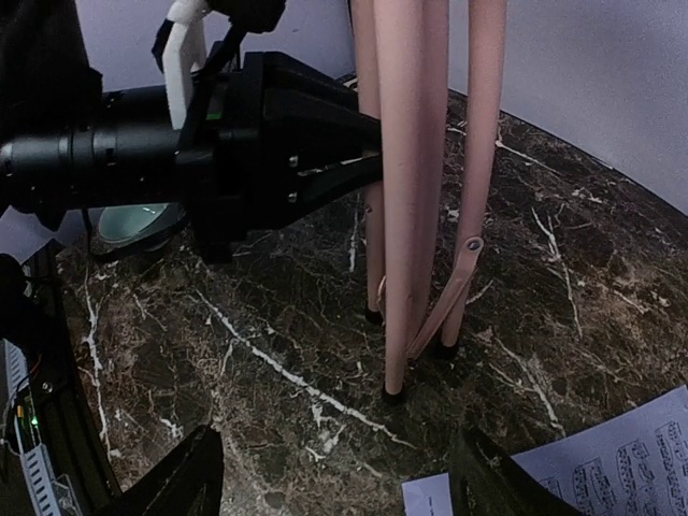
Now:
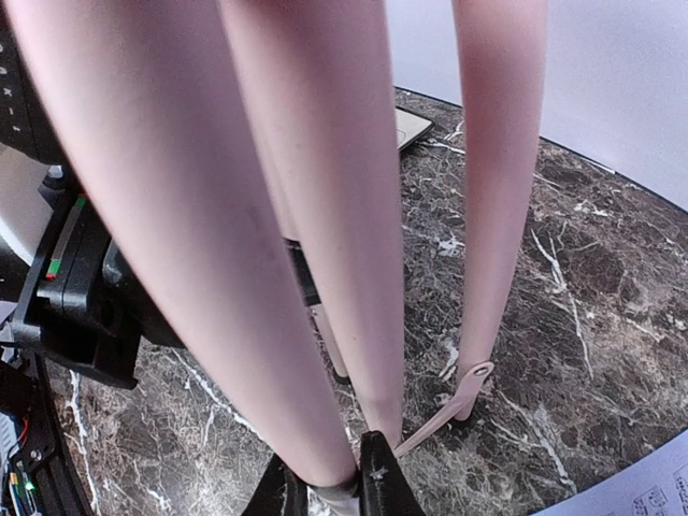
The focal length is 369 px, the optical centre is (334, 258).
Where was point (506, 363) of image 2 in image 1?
[504, 316]
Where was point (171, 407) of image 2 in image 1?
[190, 341]
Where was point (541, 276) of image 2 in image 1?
[538, 246]
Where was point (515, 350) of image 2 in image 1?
[512, 306]
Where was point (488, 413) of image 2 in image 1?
[487, 357]
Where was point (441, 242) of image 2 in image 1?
[450, 210]
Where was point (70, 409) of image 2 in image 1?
[86, 344]
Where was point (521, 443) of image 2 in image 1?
[516, 386]
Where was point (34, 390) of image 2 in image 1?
[51, 327]
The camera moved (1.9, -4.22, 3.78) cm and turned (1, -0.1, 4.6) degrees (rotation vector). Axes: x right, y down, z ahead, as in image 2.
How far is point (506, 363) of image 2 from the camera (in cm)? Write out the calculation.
Match in image 1: (504, 316)
Lens distortion: too large to triangulate
Depth ≈ 27.9 cm
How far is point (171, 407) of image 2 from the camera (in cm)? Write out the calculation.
Match in image 1: (190, 341)
Lens distortion: too large to triangulate
Depth ≈ 31.4 cm
